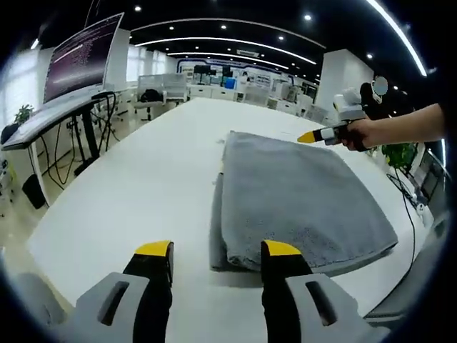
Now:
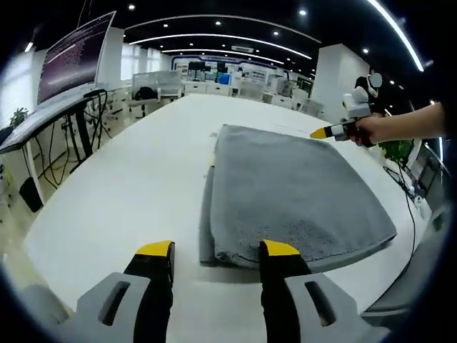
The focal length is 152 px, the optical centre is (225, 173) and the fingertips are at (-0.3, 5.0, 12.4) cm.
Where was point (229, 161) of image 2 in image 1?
[237, 168]
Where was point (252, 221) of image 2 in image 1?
[260, 227]
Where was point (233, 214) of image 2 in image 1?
[241, 220]
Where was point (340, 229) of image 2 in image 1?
[342, 235]
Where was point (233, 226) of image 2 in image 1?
[243, 232]
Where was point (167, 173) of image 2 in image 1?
[175, 178]
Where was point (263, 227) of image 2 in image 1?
[269, 234]
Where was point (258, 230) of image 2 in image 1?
[264, 236]
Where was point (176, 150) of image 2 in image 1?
[183, 155]
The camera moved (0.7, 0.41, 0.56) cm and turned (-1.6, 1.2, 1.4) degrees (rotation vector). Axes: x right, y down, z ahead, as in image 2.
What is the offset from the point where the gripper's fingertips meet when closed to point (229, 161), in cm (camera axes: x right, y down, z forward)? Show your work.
Same point in image 1: (237, 168)
Lens distortion: small
Corrected for the turn = (237, 168) rotated by (1.6, -1.2, -1.4) degrees = (234, 164)
Parallax in x = 234 - 229 = 5 px, too small to triangulate
Depth by eye ≈ 24.3 cm
Right of the camera = (x - centre x) · depth / focal length = (229 - 225) · 24.3 / 152 = 0.6 cm
Down from the camera = (y - centre y) · depth / focal length = (161 - 173) · 24.3 / 152 = -1.9 cm
From the fingertips = (right, down, depth) - fingertips = (0.6, -1.9, 24.3) - (-0.3, 5.0, 12.4) = (0.9, -6.9, 11.9) cm
Is that point where the fingertips would close? no
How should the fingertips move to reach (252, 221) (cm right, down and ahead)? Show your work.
Same point in image 1: (260, 227)
Lens distortion: small
Corrected for the turn = (260, 227) rotated by (1.6, -1.2, -1.4) degrees = (258, 221)
Parallax in x = 258 - 252 = 6 px, too small to triangulate
Depth by eye ≈ 15.1 cm
Right of the camera ≈ 2.8 cm
Down from the camera ≈ 5.0 cm
From the fingertips = (right, down, depth) - fingertips = (2.8, 5.0, 15.1) - (-0.3, 5.0, 12.4) = (3.1, 0.0, 2.7) cm
Is that point where the fingertips would close? no
